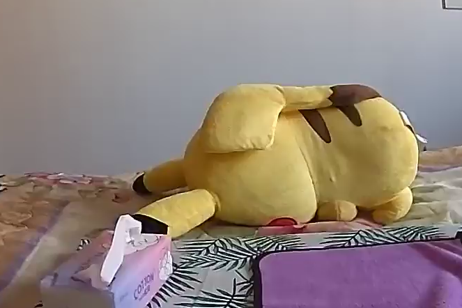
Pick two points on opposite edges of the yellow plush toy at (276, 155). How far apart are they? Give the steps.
Physical size: about 44.5 cm
Edge pixels: (163, 163), (418, 147)
Size in the image = sqrt((418 - 163)^2 + (163 - 147)^2) = 256 px
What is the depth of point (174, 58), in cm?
171.5
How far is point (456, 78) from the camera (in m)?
1.697
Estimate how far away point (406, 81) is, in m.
1.712
